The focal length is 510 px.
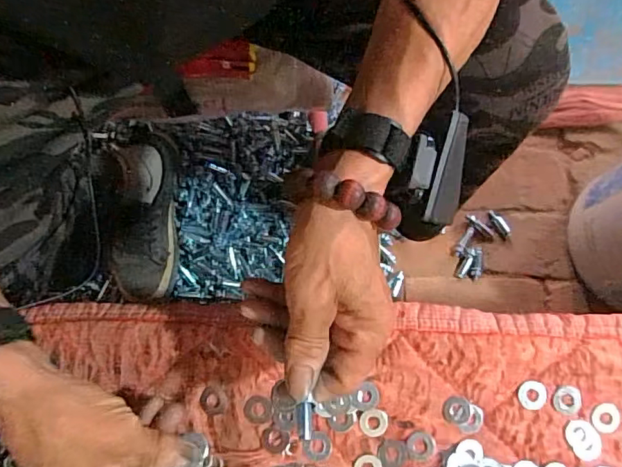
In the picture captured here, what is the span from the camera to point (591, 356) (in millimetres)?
402

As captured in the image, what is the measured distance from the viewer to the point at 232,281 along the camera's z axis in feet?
2.737

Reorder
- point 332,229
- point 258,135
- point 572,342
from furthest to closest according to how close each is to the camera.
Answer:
1. point 258,135
2. point 572,342
3. point 332,229

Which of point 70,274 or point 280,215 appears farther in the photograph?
point 280,215

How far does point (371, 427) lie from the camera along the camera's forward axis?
15.68 inches

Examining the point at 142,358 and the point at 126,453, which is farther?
the point at 142,358

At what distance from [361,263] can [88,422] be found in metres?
0.189

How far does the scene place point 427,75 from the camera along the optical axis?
1.045 feet

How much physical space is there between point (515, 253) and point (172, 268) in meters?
0.575

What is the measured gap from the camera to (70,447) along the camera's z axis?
303mm

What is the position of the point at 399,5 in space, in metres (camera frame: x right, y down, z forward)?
(0.058, -0.148, 0.334)

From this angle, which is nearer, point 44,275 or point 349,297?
point 349,297

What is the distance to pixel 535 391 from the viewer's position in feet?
1.309

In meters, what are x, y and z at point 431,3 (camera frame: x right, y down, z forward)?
(0.077, -0.146, 0.325)

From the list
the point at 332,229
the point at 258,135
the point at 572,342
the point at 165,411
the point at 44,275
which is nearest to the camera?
the point at 332,229

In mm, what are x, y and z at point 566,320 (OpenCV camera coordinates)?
(207, 71, 414)

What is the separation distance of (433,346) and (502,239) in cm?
54.7

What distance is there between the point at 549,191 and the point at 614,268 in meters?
0.199

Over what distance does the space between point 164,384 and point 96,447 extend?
102 millimetres

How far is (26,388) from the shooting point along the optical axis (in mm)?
303

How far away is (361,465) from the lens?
39.2 cm

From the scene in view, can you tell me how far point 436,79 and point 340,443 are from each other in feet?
0.896

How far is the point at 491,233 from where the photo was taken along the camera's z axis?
89.6cm
